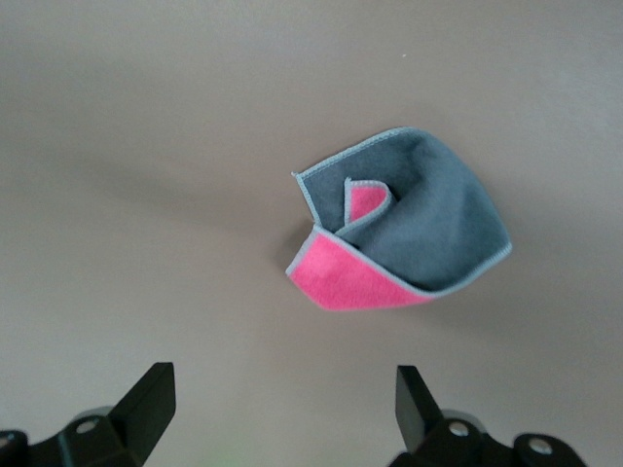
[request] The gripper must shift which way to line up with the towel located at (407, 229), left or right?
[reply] right
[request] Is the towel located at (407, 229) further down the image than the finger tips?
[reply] no
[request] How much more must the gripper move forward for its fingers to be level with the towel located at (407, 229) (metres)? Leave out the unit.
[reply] 0.16
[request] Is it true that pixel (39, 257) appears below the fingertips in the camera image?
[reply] no
